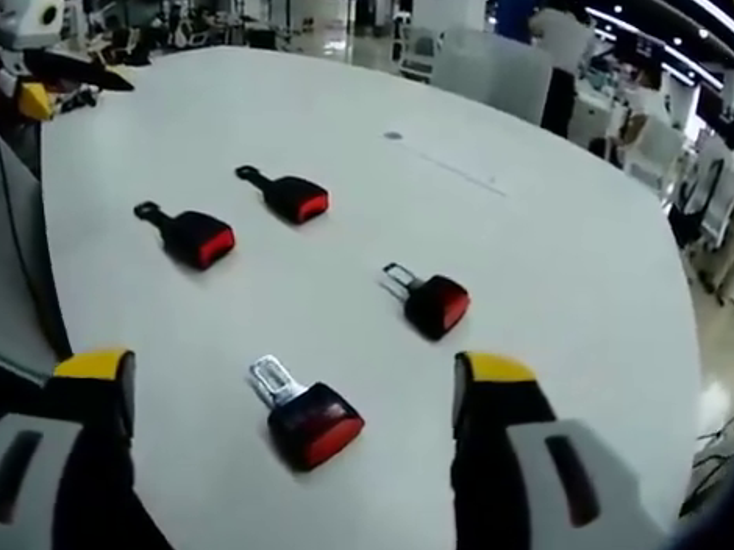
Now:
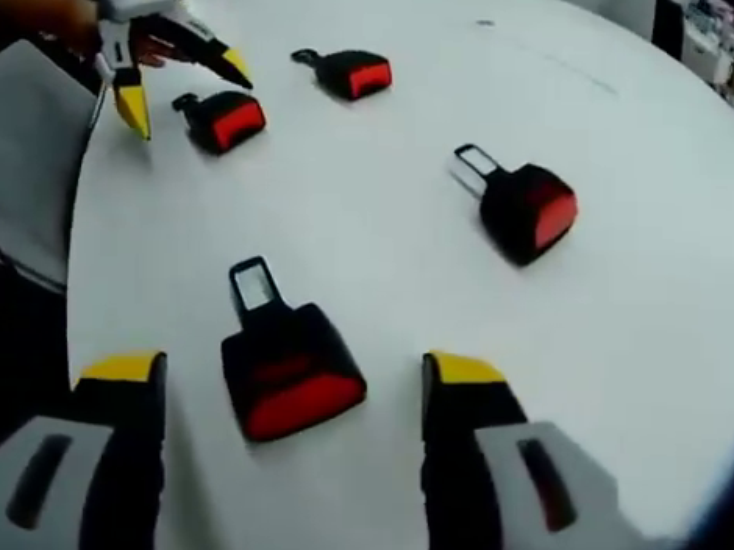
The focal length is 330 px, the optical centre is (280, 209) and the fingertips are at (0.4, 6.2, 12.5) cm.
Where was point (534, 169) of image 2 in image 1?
[440, 279]
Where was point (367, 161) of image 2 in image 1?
[320, 277]
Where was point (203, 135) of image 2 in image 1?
[184, 252]
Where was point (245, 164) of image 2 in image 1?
[224, 279]
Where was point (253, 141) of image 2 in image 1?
[227, 259]
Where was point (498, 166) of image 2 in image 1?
[415, 277]
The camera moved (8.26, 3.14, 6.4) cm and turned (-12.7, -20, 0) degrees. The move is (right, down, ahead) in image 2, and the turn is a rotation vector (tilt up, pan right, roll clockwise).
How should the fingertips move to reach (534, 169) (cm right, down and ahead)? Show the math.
Same point in image 1: (440, 279)
Lens distortion: too large to triangulate
Depth by eye ≈ 14.2 cm
Right of the camera ≈ 14.1 cm
Down from the camera ≈ -2.2 cm
Offset = (right, down, depth) − fingertips = (14.1, -2.2, 14.2) − (0.4, 6.2, 12.5) = (13.7, -8.4, 1.7) cm
Would the fingertips close on that exact spot? no
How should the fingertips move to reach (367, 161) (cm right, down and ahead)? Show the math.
Same point in image 1: (320, 277)
Lens distortion: small
Corrected for the turn = (320, 277) rotated by (12.7, 20, 0) degrees = (446, 206)
Parallax in x = 446 − 367 = 79 px
Pixels from centre = 446 − 280 = 166 px
Depth = (focal length × move right − pixels from centre × move ahead) / parallax = (330 × 8.26 − 166 × 6.4) / 79 = (2725.8 − 1062.4) / 79 = 1663.4 / 79 = 21.1 cm
Right of the camera ≈ 5.8 cm
Down from the camera ≈ -3.2 cm
Offset = (right, down, depth) − fingertips = (5.8, -3.2, 21.1) − (0.4, 6.2, 12.5) = (5.4, -9.4, 8.6) cm
Would the fingertips close on that exact spot? no
